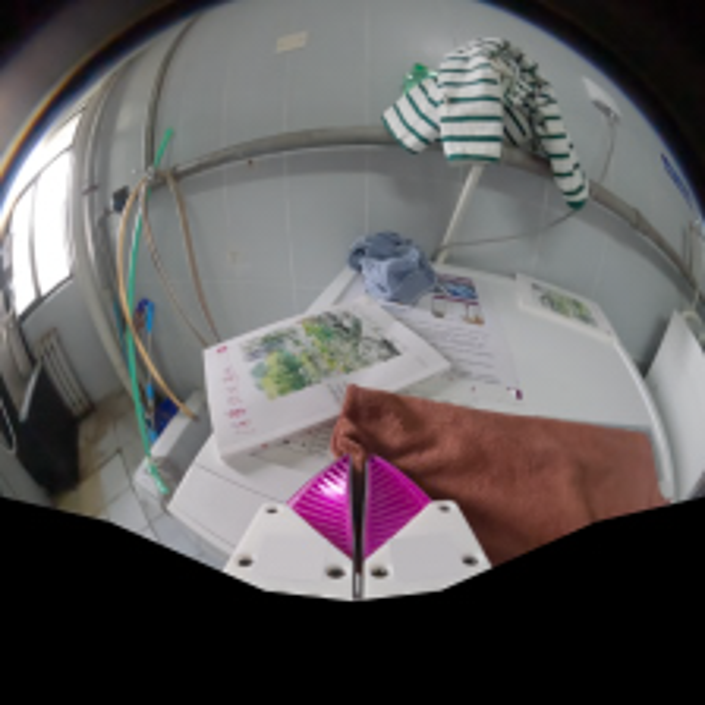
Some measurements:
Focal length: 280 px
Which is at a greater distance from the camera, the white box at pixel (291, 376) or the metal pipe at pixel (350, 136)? The metal pipe, by depth.
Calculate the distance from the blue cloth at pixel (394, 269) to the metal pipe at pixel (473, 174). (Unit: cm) Approximately 22.6 cm.
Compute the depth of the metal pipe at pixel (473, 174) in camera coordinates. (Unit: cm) The camera is 35.9 cm from the metal pipe at pixel (473, 174).
